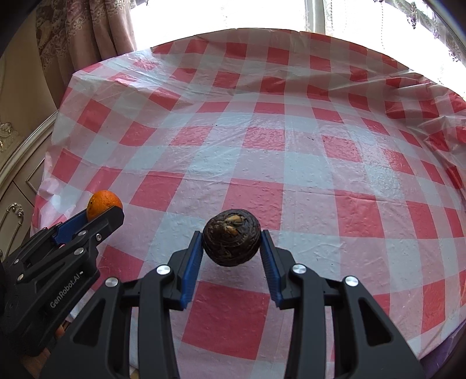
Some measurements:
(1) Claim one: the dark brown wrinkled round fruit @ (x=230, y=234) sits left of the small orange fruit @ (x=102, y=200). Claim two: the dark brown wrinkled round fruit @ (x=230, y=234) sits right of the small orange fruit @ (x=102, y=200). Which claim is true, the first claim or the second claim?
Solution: the second claim
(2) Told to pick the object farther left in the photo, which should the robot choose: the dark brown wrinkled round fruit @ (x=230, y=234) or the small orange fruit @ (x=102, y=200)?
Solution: the small orange fruit
